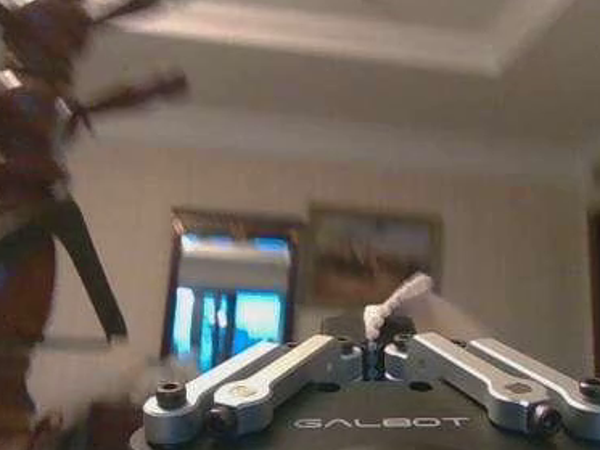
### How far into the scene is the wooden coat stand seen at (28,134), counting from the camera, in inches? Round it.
23 inches.

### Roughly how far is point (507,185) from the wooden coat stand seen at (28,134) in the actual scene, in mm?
3697 millimetres.

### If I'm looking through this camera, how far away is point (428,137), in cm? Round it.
377 centimetres.

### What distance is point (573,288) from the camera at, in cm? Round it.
385 centimetres.

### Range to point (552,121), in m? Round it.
3.39 metres.

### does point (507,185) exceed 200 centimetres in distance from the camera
Yes.

